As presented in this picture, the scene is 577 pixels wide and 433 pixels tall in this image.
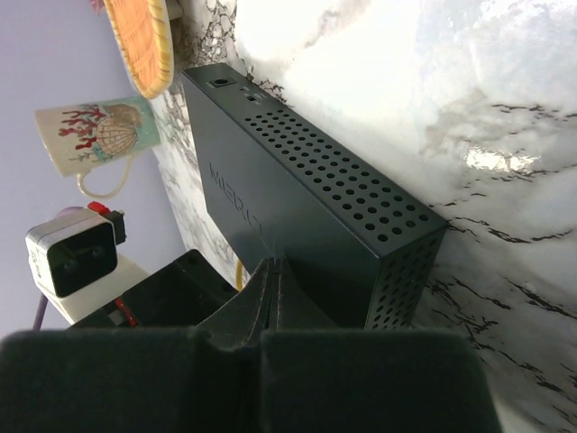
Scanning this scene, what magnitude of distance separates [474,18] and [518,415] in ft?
0.340

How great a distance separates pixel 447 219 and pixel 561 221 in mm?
29

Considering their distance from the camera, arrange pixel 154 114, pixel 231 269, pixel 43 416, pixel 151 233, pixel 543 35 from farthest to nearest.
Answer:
pixel 151 233, pixel 154 114, pixel 231 269, pixel 543 35, pixel 43 416

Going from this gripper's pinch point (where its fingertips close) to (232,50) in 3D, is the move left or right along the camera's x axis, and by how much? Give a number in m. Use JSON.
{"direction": "left", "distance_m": 0.024}

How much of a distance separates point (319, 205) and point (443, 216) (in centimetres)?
3.4

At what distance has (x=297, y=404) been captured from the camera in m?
0.029

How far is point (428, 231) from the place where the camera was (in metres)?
0.093

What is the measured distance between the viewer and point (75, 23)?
548 millimetres

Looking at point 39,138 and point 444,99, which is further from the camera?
point 39,138

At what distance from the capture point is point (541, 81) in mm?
65

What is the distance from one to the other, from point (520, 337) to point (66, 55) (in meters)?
0.689

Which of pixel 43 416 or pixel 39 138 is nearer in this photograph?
pixel 43 416

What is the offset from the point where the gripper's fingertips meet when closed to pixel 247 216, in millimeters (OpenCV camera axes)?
(-15, -21, 24)

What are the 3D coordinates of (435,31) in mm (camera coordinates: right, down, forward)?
(33, -43, 80)

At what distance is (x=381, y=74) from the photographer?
0.099 meters

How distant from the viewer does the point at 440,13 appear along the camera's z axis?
0.078 metres

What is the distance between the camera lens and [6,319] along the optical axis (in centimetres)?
65.7

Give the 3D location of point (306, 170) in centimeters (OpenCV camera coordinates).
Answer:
(0.5, -1.6, 11.4)

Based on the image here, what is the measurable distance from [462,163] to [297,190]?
1.92 inches

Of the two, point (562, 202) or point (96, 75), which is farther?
point (96, 75)

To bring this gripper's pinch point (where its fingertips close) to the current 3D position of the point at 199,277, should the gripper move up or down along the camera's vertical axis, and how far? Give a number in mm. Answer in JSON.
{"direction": "down", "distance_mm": 21}

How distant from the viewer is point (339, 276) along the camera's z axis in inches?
4.23

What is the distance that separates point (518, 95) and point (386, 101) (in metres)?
0.037

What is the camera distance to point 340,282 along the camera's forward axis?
10.9cm

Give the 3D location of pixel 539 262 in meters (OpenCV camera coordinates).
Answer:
(0.055, 0.010, 0.078)

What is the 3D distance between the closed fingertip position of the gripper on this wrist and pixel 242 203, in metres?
0.040

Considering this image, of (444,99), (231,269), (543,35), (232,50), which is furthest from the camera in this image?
(231,269)
